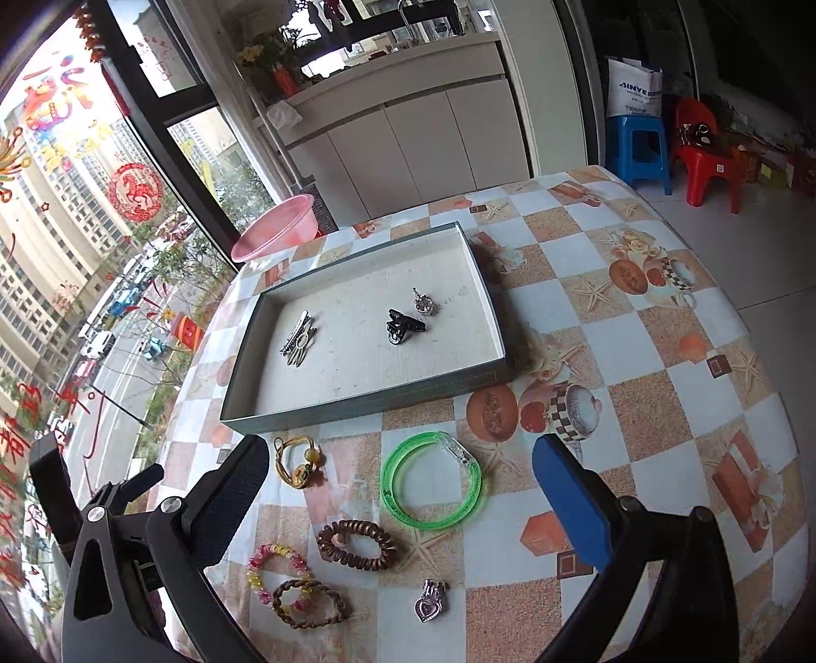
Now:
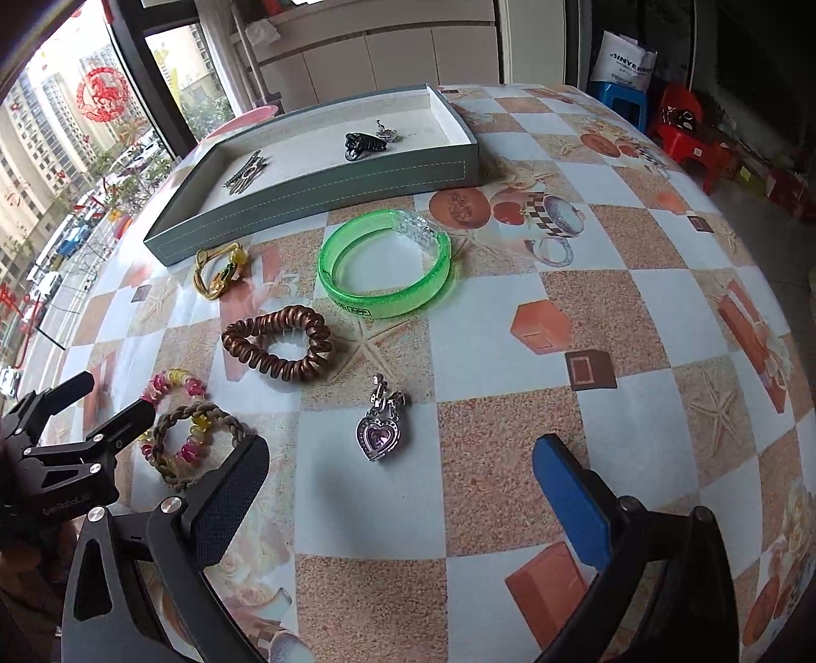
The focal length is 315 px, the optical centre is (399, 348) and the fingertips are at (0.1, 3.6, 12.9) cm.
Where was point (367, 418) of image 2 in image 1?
[421, 599]
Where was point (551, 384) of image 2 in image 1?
[542, 576]
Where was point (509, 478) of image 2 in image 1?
[506, 630]
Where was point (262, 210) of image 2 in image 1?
[326, 412]
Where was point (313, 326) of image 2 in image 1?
[384, 543]
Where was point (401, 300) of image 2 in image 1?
[444, 524]
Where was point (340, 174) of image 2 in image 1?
[390, 393]
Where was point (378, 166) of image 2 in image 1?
[421, 386]
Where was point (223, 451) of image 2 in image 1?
[327, 610]
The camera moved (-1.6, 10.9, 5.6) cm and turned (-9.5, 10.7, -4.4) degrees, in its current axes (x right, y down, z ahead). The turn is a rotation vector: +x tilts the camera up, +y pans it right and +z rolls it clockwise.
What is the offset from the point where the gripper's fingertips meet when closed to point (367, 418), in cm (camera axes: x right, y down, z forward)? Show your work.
Same point in image 1: (421, 599)
Lens distortion: too large to triangulate
Depth ≈ 12.8 cm
Right of the camera = (x − centre x) × depth / focal length = (367 − 399) × 12.8 / 315 = -1.3 cm
Down from the camera = (y − centre y) × depth / focal length = (418 − 348) × 12.8 / 315 = 2.8 cm
From the fingertips = (right, down, depth) − fingertips = (-1.3, 2.8, 12.8) − (0.1, 3.6, 12.9) = (-1.4, -0.8, -0.1) cm
Between the fingers? yes
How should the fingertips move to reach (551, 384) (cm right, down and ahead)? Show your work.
Same point in image 1: (542, 576)
Lens distortion: too large to triangulate
Depth ≈ 12.7 cm
Right of the camera ≈ 6.7 cm
Down from the camera ≈ 1.6 cm
From the fingertips = (right, down, depth) − fingertips = (6.7, 1.6, 12.7) − (0.1, 3.6, 12.9) = (6.6, -2.0, -0.2) cm
Between the fingers? no
